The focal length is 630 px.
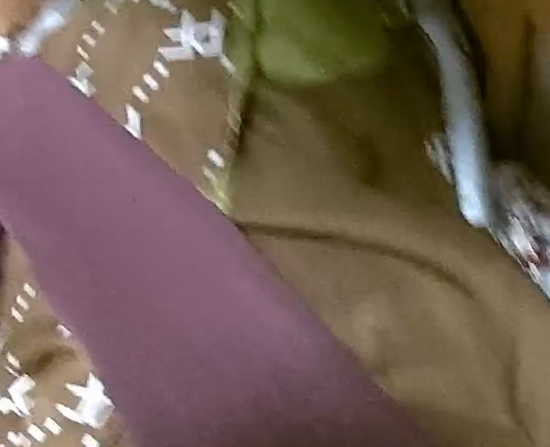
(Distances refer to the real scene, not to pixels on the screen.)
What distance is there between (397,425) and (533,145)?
18.3 centimetres

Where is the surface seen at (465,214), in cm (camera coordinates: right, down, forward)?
(8.3, -0.5, 27.0)

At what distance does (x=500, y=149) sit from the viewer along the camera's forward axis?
31.8 centimetres

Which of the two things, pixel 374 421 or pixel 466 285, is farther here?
pixel 466 285

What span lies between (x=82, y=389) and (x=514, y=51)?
0.26 meters

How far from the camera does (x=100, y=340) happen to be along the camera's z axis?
239mm

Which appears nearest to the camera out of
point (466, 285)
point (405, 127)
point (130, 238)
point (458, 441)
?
point (458, 441)

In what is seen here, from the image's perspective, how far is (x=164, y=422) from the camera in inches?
8.27

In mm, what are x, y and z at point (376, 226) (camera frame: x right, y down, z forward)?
(41, 1, 254)

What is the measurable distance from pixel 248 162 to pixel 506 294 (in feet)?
0.45

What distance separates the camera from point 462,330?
0.727 ft

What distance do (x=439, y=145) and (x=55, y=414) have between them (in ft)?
0.69

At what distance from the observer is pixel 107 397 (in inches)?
8.73

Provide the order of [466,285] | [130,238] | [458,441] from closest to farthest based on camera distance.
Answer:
[458,441]
[466,285]
[130,238]

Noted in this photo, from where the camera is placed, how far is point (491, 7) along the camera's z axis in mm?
298

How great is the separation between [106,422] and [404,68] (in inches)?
8.80

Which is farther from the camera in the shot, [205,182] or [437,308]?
[205,182]

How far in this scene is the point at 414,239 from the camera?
0.803 ft

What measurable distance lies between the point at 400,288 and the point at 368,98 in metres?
0.12

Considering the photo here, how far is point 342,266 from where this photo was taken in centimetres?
25.5

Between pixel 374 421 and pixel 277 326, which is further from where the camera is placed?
pixel 277 326

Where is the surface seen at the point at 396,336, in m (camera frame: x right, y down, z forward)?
(0.045, 0.042, 0.229)

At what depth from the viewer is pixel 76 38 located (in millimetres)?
361
